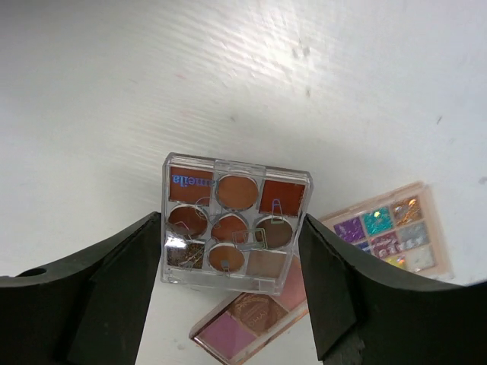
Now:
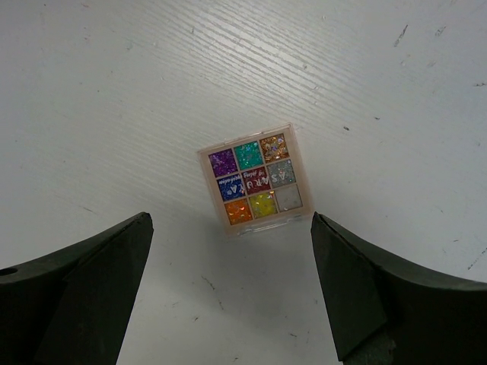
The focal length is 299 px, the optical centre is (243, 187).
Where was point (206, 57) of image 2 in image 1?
[326, 121]
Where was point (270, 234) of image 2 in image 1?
hidden
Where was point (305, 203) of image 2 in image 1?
[440, 261]
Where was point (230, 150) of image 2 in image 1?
[357, 218]
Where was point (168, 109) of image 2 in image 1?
hidden
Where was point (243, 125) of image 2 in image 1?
[369, 190]
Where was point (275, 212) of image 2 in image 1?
hidden
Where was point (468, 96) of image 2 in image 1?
out of view
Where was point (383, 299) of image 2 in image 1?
on the gripper
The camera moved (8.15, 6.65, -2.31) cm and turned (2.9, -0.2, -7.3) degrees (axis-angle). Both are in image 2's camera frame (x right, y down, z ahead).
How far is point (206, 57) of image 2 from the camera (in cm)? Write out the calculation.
Match in image 1: (326, 121)
Lens distortion: small
With the camera's turn undone = (326, 121) rotated by (-2.9, 0.2, 7.3) degrees = (333, 148)
Parallax in x = 333 − 206 = 127 px
Pixels from centre = 333 − 243 = 90 px
Depth = (focal length × move right − pixels from centre × move ahead) ÷ parallax = (299 × 8.15 − 90 × (-2.31)) ÷ 127 = (2436.85 − (-207.9)) ÷ 127 = 2644.75 ÷ 127 = 20.8 cm
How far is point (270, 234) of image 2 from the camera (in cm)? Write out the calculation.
Match in image 1: hidden, so can't triangulate
Depth by eye ≈ 23.2 cm
